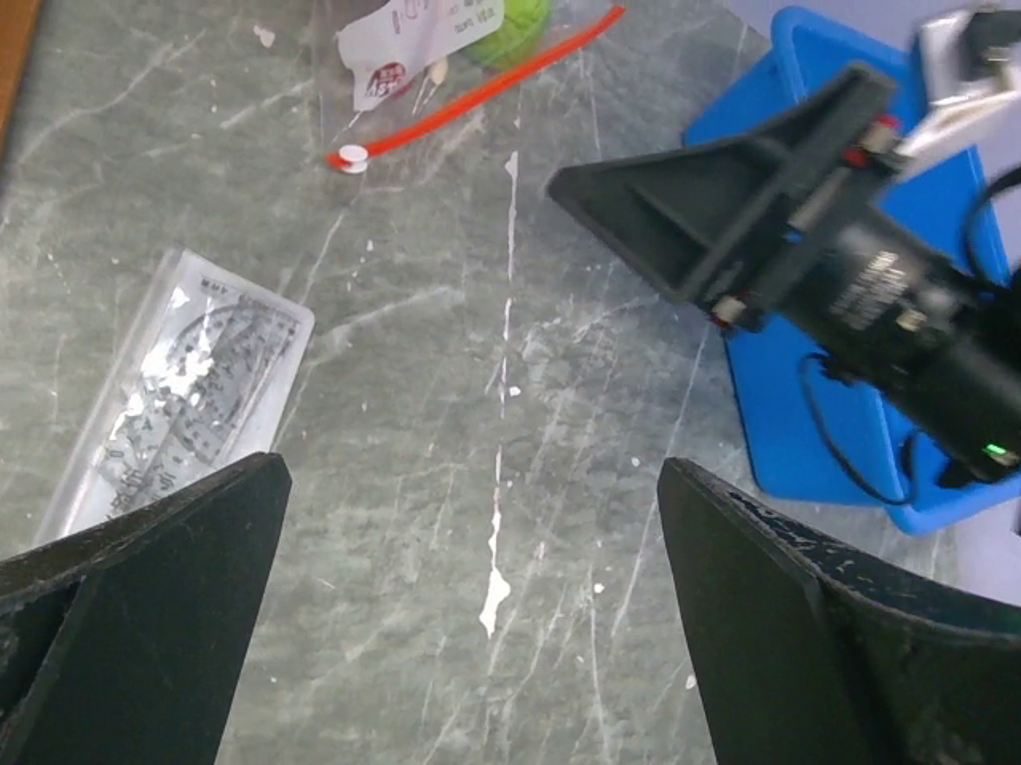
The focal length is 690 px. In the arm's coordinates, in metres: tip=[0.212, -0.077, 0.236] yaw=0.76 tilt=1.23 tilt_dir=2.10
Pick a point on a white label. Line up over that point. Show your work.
White label: pixel (412, 32)
Where the gripper would land: (222, 527)
Offset right in the image ≈ 0.052 m
Offset up in the image ≈ 0.265 m
Image right, in the arm's axes = (cos(yaw), sin(yaw)) = (cos(0.76), sin(0.76)) = (0.725, 0.689)
Image up, in the arm's axes = (-sin(yaw), cos(yaw)) = (-0.689, 0.725)
Move = offset right * image right + offset up * image up = 0.052 * (0.725, 0.689) + 0.265 * (-0.689, 0.725) = (-0.145, 0.228) m
Target = tip + move = (0.212, -0.077) + (-0.145, 0.228) = (0.067, 0.151) m
Distance to move = sqrt((-0.145)^2 + 0.228^2) = 0.270 m
Lined up to begin with (within 0.02 m)? 0.270 >= 0.02, so no
